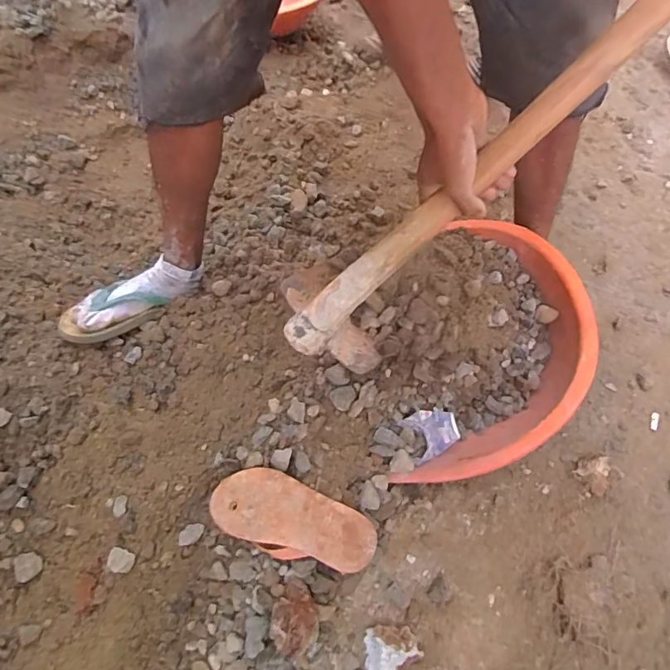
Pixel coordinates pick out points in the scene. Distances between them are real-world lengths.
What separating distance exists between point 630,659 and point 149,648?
2.196 feet

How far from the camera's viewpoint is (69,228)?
3.162ft

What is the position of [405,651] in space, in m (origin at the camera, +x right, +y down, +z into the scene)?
(0.093, 0.420, 0.623)

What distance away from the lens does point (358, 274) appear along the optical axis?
1.757 ft

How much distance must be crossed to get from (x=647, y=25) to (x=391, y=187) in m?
0.650

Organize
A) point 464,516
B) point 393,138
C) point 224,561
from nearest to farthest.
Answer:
point 224,561, point 464,516, point 393,138

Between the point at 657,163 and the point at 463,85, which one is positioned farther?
the point at 657,163

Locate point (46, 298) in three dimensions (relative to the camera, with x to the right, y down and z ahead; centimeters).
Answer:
(-51.1, -6.5, 83.0)

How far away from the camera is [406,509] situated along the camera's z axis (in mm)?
744

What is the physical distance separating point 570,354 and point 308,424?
0.414 meters

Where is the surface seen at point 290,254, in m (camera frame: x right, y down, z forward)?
(-0.087, -0.158, 0.916)

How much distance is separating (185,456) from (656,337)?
36.29 inches

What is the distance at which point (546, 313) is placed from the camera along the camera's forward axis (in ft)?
2.568

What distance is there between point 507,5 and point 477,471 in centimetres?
57.7

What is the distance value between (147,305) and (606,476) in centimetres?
81.7

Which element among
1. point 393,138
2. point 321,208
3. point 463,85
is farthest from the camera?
point 393,138

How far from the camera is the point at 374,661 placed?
63.2 centimetres

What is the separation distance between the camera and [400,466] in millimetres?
704

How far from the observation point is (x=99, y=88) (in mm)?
1135

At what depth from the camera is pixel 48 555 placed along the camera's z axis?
673mm

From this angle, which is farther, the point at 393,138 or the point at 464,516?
the point at 393,138

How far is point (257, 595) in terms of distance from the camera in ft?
2.103

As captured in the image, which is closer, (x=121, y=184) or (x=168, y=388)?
(x=168, y=388)
